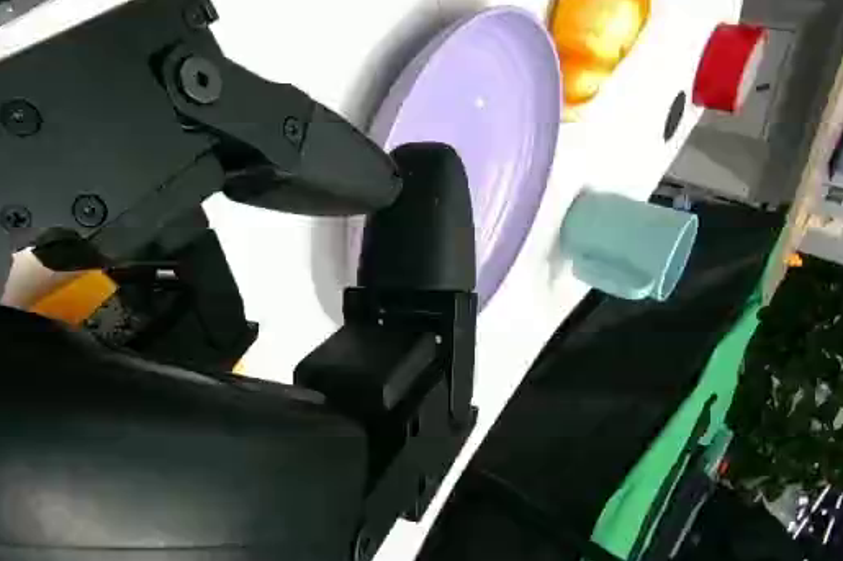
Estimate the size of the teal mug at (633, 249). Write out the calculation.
True span ≈ 11.1 cm
Endpoints: (561, 231), (685, 263)
Span in pixels = √((685 − 561)² + (263 − 231)²) = 128 px
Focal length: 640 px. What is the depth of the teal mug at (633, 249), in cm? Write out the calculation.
Depth = focal length × true span / span in pixels = 640 × 11.1 / 128 = 55.5 cm
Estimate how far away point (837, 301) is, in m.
3.645
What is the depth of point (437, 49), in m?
0.280
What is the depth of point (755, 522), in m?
3.020
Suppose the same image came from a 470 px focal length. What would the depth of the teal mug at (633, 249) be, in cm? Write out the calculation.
Depth = focal length × true span / span in pixels = 470 × 11.1 / 128 = 40.8 cm
